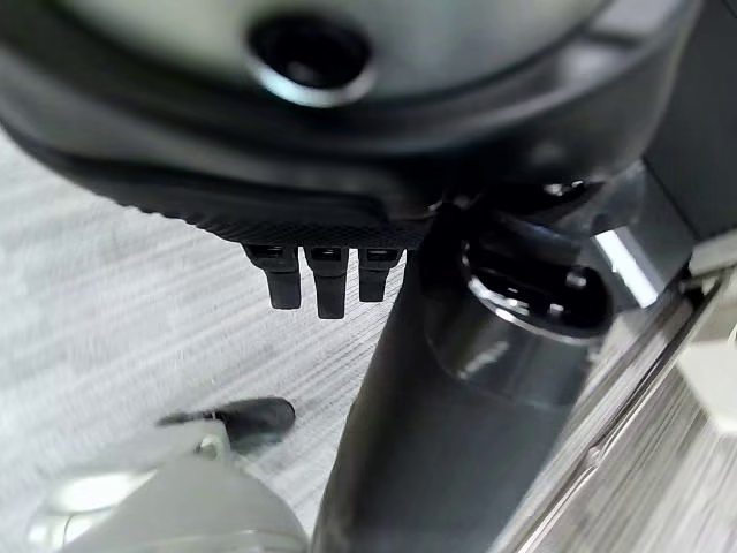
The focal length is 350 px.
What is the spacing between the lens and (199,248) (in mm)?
599

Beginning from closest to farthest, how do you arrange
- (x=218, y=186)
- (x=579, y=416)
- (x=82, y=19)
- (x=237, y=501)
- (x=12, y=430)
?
(x=82, y=19)
(x=218, y=186)
(x=237, y=501)
(x=12, y=430)
(x=579, y=416)

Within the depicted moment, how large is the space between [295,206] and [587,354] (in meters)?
0.063

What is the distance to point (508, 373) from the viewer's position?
0.220 feet

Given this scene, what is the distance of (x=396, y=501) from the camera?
8.3 cm

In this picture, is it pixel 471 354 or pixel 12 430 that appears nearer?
pixel 471 354

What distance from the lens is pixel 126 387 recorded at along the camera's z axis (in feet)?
1.727

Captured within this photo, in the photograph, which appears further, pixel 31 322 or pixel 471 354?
pixel 31 322

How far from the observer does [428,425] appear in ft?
0.246

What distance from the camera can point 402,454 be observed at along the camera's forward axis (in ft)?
0.263

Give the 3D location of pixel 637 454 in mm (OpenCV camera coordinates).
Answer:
(582, 379, 803)

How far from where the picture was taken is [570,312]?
0.220ft

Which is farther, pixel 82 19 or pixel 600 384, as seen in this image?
pixel 600 384

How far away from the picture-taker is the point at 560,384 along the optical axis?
0.068m

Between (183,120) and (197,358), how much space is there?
23.30 inches

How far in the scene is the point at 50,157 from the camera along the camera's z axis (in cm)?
6.0

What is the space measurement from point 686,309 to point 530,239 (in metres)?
1.084

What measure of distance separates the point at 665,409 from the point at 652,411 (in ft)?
0.152

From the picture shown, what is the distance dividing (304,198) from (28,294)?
2.265 ft

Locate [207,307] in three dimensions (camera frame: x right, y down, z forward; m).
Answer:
(-0.296, 0.029, 0.584)

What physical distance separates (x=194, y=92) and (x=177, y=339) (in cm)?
60.2

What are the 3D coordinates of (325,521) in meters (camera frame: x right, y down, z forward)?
(-0.019, 0.072, 0.109)

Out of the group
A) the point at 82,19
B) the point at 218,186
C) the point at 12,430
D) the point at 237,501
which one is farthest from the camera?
the point at 12,430
